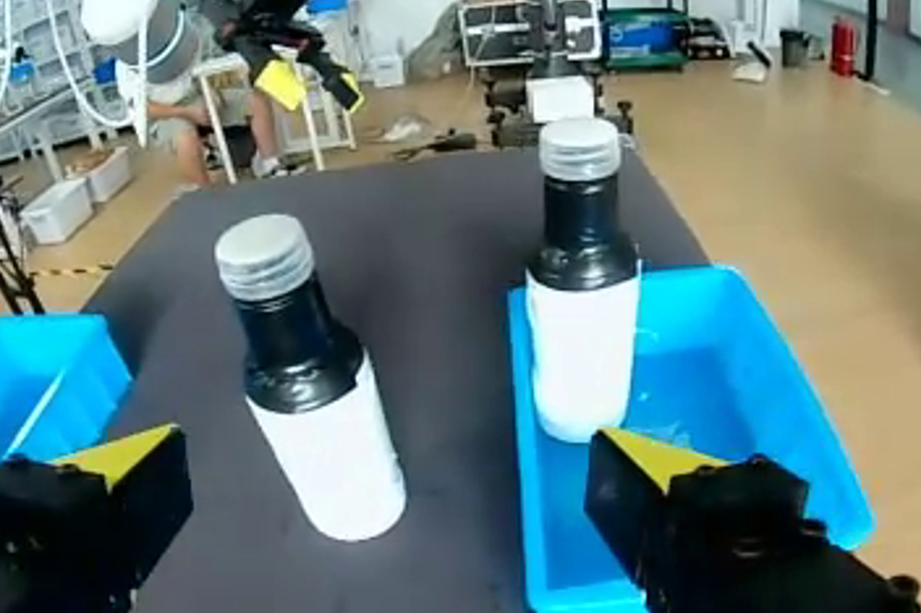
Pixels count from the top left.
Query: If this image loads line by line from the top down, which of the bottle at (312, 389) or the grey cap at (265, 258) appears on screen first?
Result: the grey cap
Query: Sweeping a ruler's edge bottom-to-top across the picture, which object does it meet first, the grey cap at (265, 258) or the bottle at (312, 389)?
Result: the bottle
